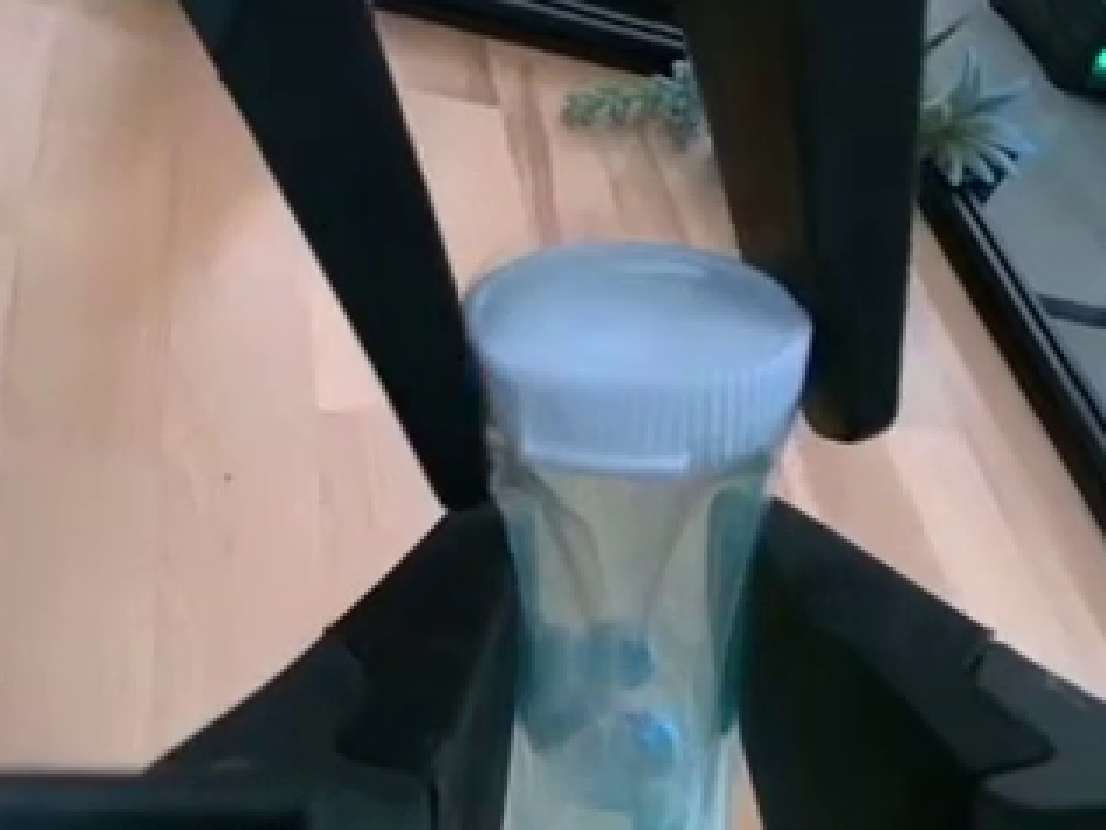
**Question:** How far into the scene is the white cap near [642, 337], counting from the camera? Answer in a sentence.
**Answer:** From the viewpoint of this photo, the white cap near [642, 337] is 8.5cm away.

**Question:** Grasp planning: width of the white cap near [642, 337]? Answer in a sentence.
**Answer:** Side to side, the width of the white cap near [642, 337] is about 2.4cm.

